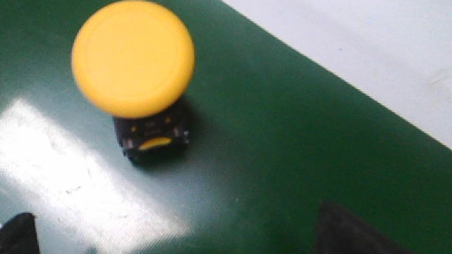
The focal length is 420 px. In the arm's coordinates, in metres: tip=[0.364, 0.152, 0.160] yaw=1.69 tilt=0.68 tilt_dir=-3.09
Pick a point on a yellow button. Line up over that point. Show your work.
Yellow button: pixel (132, 52)
Where the gripper would land: (174, 251)
Offset right in the image ≈ -0.015 m
Offset up in the image ≈ 0.055 m
Image right, in the arm's axes = (cos(yaw), sin(yaw)) = (cos(1.69), sin(1.69)) = (-0.119, 0.993)
Image up, in the arm's axes = (-sin(yaw), cos(yaw)) = (-0.993, -0.119)
Move = offset right · image right + offset up · image up = -0.015 · (-0.119, 0.993) + 0.055 · (-0.993, -0.119) = (-0.053, -0.021) m
Goal = tip + move = (0.364, 0.152) + (-0.053, -0.021) = (0.311, 0.131) m
Length of the move = √((-0.053)² + (-0.021)²) = 0.057 m
Already lined up (within 0.02 m)? 0.057 ≥ 0.02, so no
